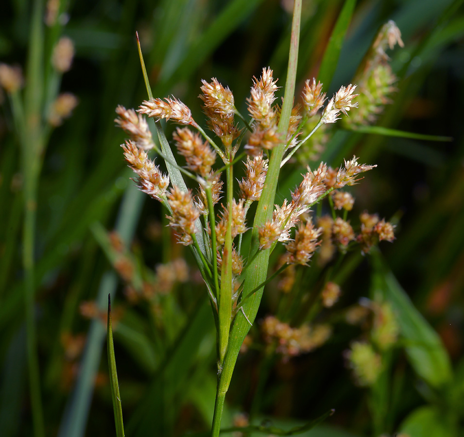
(1) Measure the straight-line distance from the green stem at column 227, row 272 to the narrow green leaf at column 170, row 156. Give it in inches. Use a full sentence.
Solution: The direct distance between the green stem at column 227, row 272 and the narrow green leaf at column 170, row 156 works out to 1.1 inches.
(2) If you measured the longest edge of the green stem at column 227, row 272 and of the seed head at column 146, row 171, which would be greater? Use a full sentence.
Solution: In the comparison of the green stem at column 227, row 272 and the seed head at column 146, row 171, the larger is the green stem.
(3) What distance separates the green stem at column 227, row 272 from the camera (inches)? Use a full sentence.
Solution: Relative to the camera, the green stem at column 227, row 272 sits at a depth of 3.7 inches.
